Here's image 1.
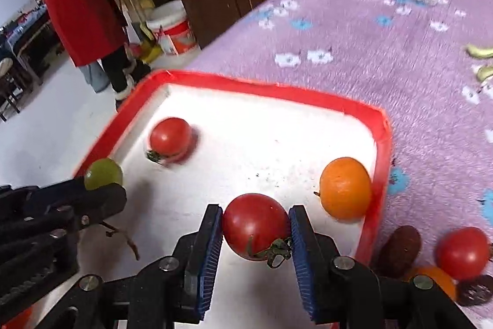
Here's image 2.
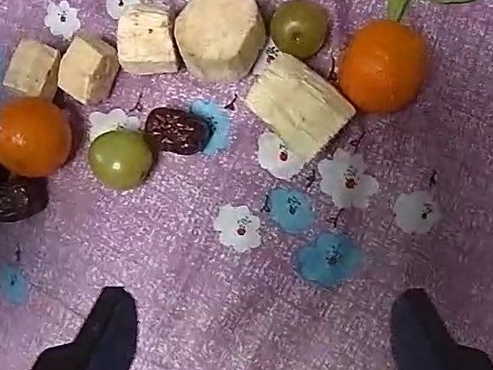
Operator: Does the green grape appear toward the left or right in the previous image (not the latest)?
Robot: left
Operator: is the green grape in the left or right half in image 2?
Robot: left
